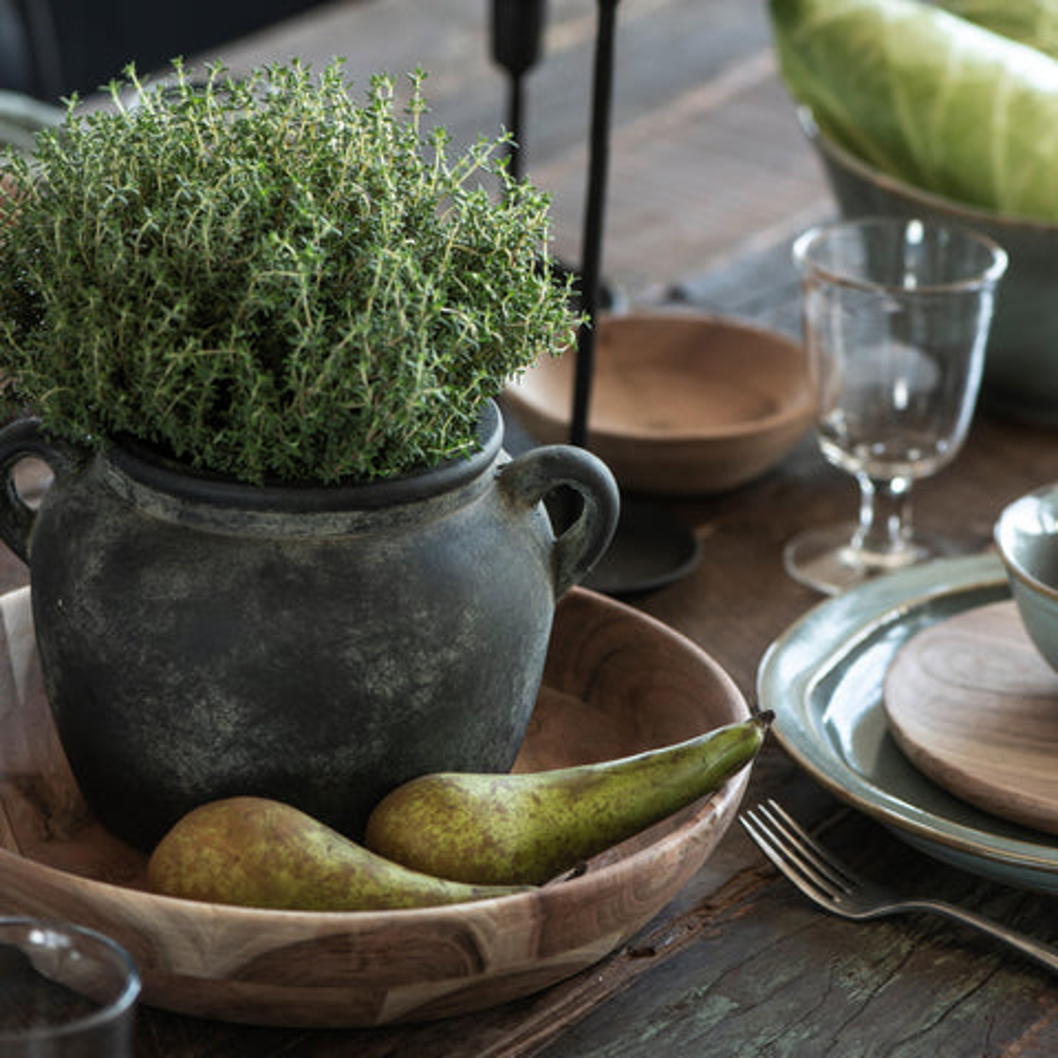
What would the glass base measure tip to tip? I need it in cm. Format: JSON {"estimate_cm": 7.2}
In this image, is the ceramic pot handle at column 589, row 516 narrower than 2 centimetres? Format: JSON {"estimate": false}
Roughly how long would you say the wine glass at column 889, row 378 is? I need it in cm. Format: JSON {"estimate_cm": 14.6}
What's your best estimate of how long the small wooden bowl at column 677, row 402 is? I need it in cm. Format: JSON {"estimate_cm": 13.3}
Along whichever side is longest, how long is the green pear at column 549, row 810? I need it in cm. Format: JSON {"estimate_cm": 11.8}
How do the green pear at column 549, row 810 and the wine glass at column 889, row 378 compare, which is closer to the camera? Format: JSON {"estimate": "green pear"}
